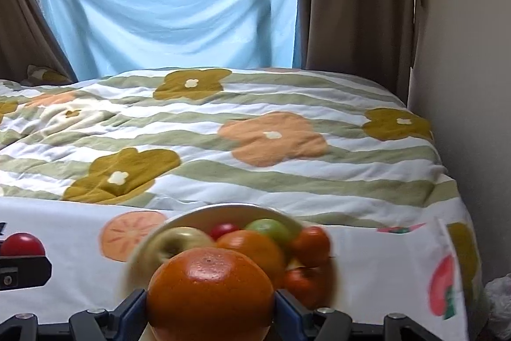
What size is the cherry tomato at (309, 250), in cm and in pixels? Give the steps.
Physical size ≈ 3.4 cm
Endpoints: (299, 261), (326, 233)
Size in the image = √((326 - 299)² + (261 - 233)²) = 39 px
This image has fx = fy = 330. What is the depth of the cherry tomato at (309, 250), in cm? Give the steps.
Depth = focal length · physical size / size in the image = 330 · 3.4 / 39 = 28.8 cm
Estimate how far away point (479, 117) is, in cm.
66.9
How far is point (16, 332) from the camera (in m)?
0.078
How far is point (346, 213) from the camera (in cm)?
59.8
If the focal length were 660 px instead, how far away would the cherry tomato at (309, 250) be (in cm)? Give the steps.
Depth = focal length · physical size / size in the image = 660 · 3.4 / 39 = 57.5 cm
